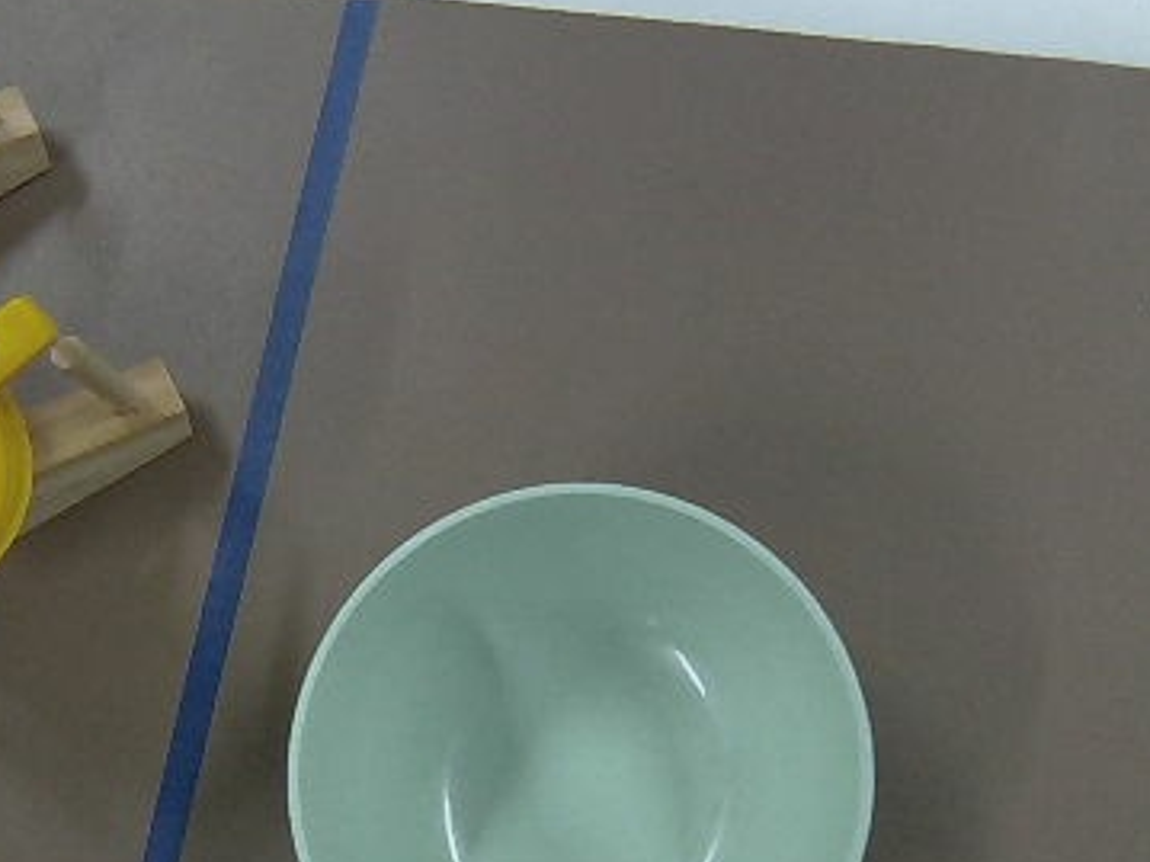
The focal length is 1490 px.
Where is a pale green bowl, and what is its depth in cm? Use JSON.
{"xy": [587, 751], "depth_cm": 38.8}
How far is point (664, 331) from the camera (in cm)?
41.6
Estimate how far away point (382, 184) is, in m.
0.44
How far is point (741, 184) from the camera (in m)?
0.42
